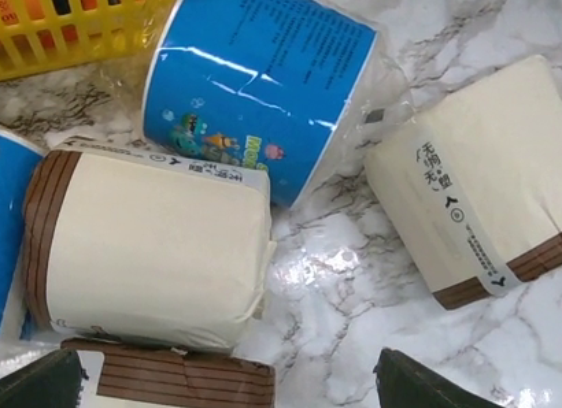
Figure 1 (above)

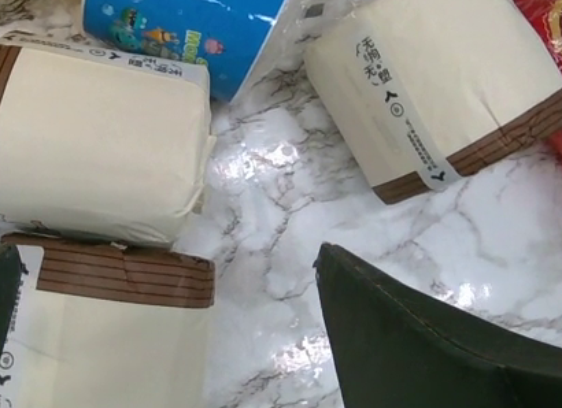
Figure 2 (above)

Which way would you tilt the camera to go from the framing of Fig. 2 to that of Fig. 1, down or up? Up
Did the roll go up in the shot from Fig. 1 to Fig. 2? Yes
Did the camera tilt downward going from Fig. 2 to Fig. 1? No
